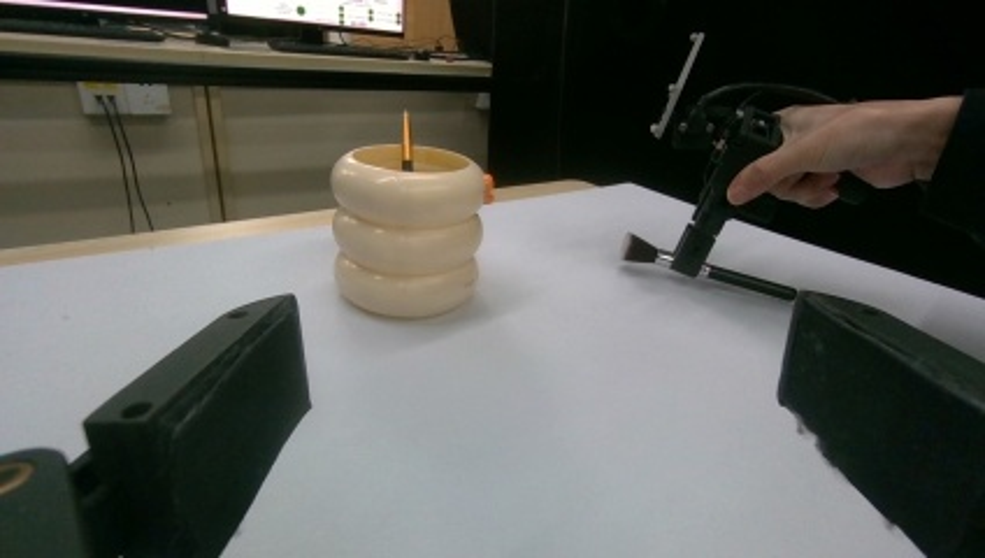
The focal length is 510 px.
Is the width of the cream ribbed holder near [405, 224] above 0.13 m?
No.
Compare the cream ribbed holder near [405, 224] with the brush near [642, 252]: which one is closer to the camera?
The cream ribbed holder.
